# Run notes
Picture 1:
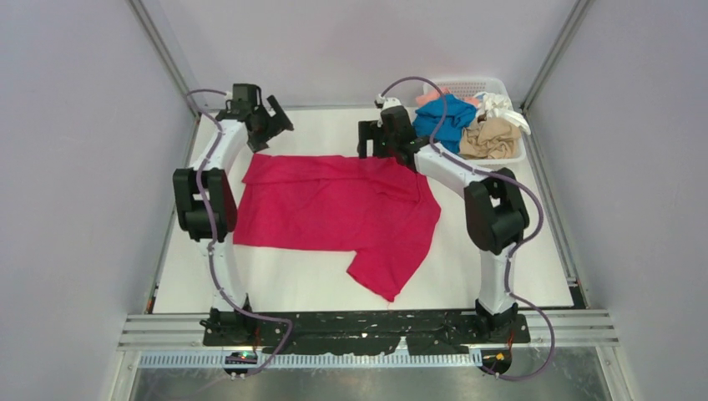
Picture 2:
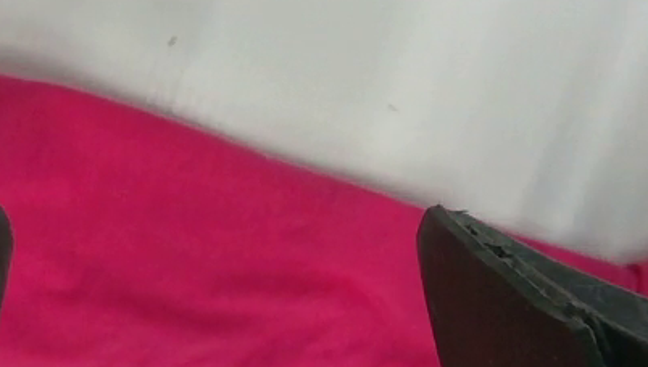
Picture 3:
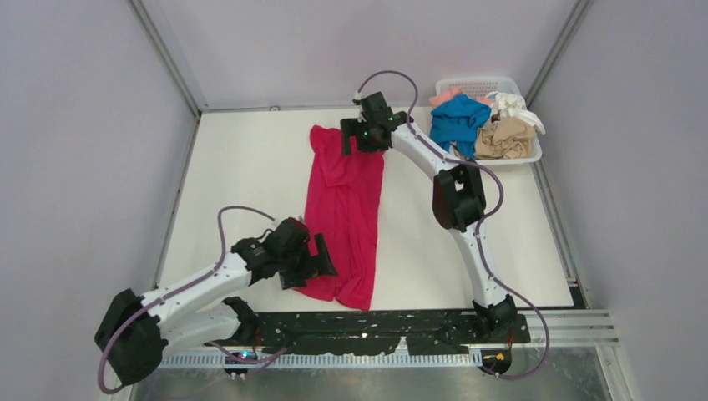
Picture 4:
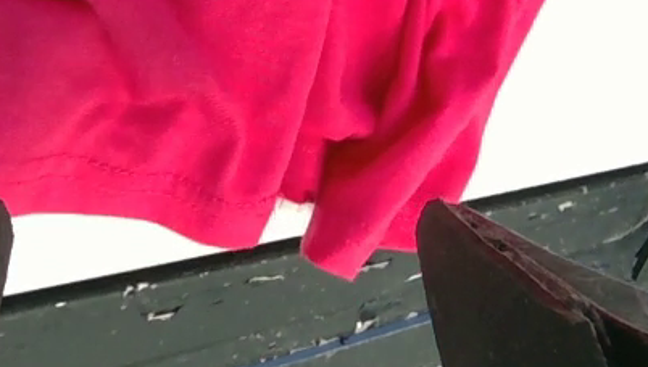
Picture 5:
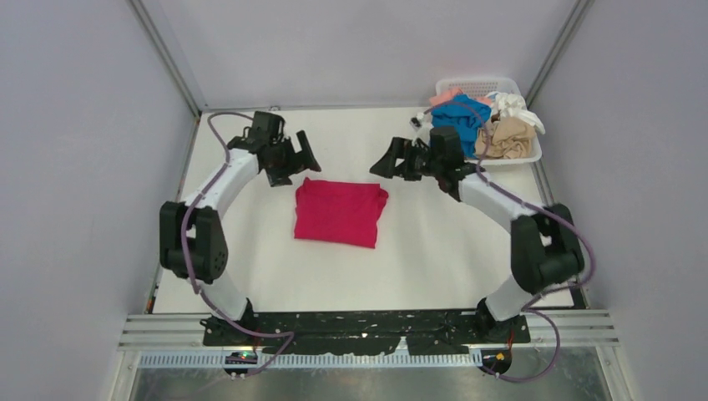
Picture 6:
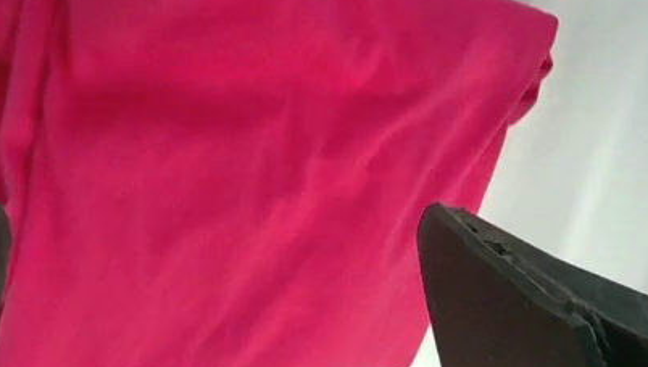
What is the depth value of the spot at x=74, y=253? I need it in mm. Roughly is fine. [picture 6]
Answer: It's about 235 mm away.
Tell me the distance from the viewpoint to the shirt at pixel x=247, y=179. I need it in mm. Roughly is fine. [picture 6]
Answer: The shirt at pixel x=247, y=179 sits about 267 mm away.
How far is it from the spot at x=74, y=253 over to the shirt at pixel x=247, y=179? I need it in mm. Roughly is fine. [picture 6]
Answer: Around 70 mm.
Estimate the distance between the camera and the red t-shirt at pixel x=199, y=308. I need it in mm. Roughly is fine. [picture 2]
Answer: About 273 mm from the camera.
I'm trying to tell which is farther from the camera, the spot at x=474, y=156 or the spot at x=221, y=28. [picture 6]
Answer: Looks like the spot at x=474, y=156.
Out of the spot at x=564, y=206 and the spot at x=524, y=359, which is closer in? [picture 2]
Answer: The spot at x=524, y=359 is closer to the camera.
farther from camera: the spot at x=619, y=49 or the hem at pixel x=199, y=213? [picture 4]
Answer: I'd go with the spot at x=619, y=49.
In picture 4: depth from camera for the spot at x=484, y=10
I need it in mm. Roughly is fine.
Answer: About 232 mm from the camera.
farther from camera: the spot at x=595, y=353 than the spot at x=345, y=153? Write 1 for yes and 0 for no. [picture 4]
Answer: 0
